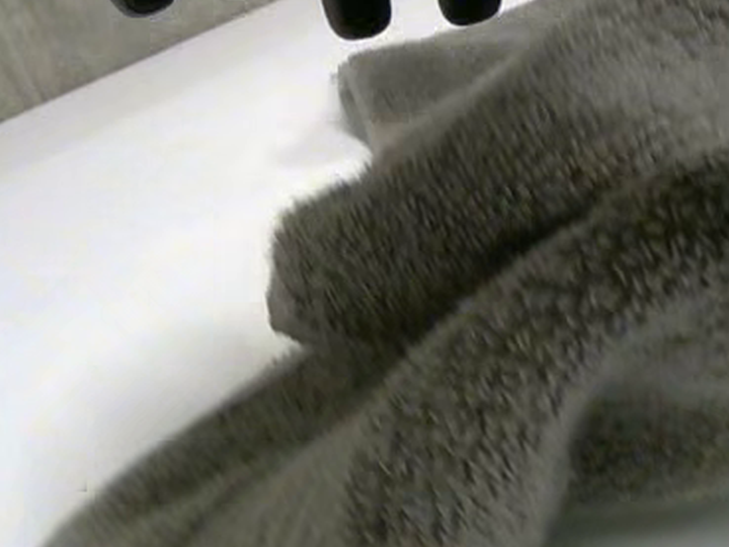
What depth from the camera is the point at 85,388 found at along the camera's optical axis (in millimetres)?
378

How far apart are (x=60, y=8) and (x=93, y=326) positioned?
1.275 feet

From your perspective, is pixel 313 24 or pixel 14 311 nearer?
pixel 14 311

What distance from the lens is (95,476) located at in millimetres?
332

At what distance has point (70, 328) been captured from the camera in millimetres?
416

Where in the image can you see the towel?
[526,269]

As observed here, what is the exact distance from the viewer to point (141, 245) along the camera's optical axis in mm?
466

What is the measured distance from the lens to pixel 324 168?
1.660 ft

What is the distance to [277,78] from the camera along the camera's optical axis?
0.633 m

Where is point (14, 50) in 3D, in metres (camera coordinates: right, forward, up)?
(-0.288, 0.670, 0.186)

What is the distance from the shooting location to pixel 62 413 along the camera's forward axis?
36.6 cm

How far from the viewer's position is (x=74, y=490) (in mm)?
329

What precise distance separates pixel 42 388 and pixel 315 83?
0.322 m

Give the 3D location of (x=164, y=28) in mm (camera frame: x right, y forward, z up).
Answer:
(-184, 736, 229)

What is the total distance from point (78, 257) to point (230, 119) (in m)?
0.169

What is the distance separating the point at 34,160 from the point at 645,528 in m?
0.505

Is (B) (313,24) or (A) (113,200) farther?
(B) (313,24)
